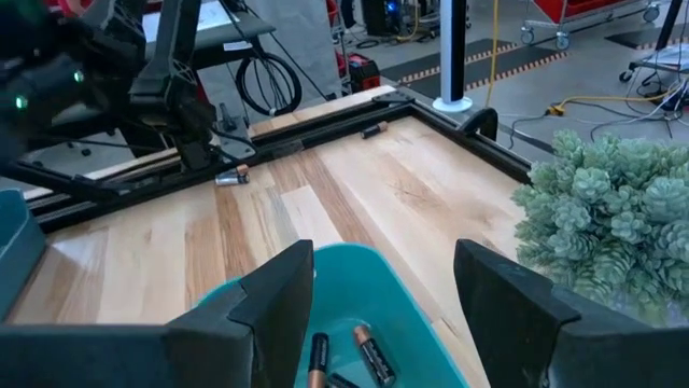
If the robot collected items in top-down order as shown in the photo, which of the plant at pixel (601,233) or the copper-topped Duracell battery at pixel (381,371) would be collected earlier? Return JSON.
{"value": "the plant"}
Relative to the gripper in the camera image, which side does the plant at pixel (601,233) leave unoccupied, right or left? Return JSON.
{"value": "left"}
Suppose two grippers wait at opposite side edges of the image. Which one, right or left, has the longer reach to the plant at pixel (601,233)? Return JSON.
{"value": "left"}
